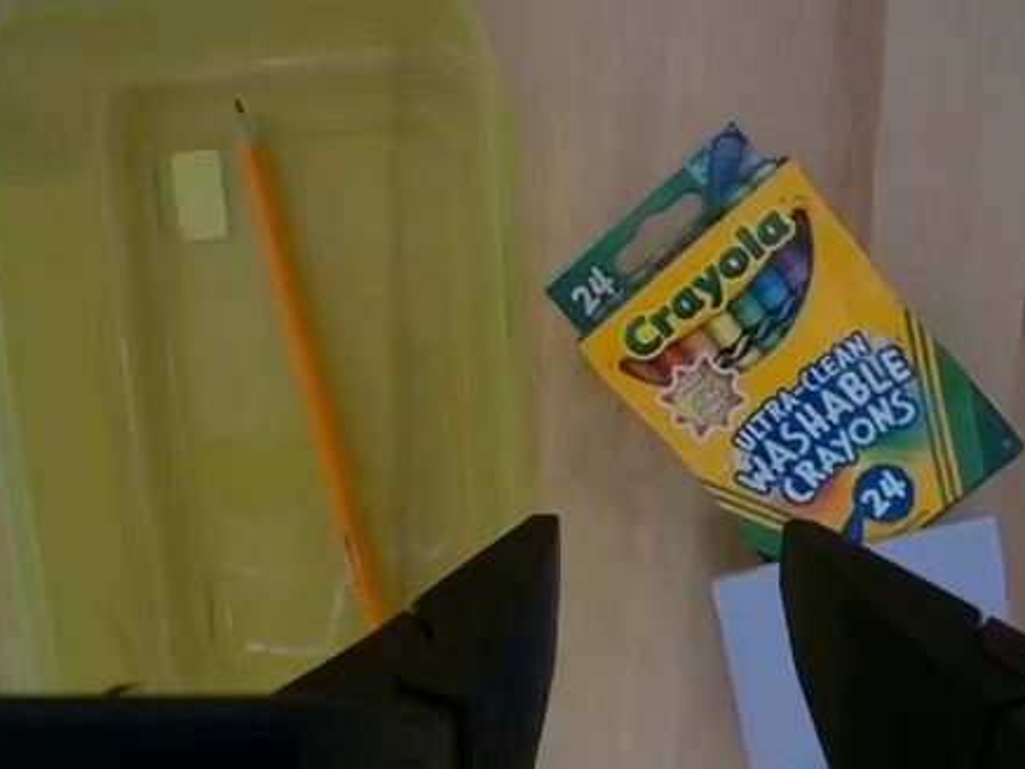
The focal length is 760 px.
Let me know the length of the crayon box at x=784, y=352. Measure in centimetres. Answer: 11.7 cm
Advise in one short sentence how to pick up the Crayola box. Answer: Grip it gently by its sides so the thin card isn't crushed.
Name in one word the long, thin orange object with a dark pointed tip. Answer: Pencil
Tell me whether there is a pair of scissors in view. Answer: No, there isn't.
